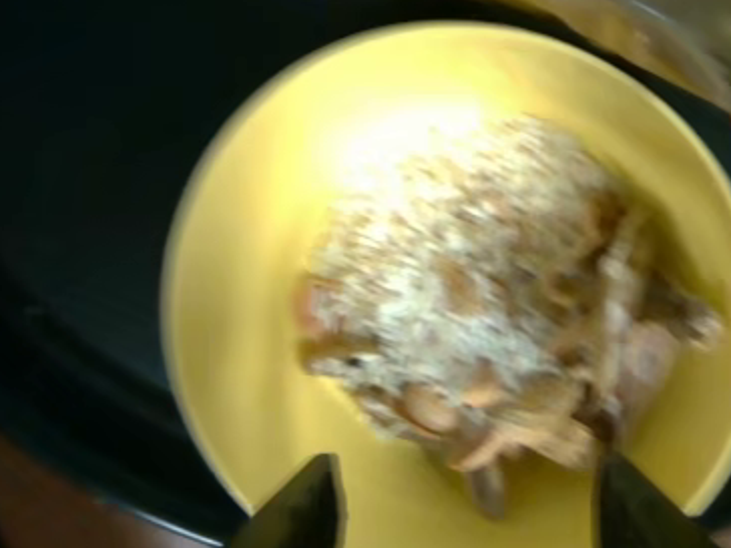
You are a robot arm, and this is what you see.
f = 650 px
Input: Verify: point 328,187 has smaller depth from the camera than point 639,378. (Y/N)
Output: N
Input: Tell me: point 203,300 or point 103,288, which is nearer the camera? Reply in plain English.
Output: The closer one is point 203,300.
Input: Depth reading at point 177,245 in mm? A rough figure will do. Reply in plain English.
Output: Looks like 138 mm.
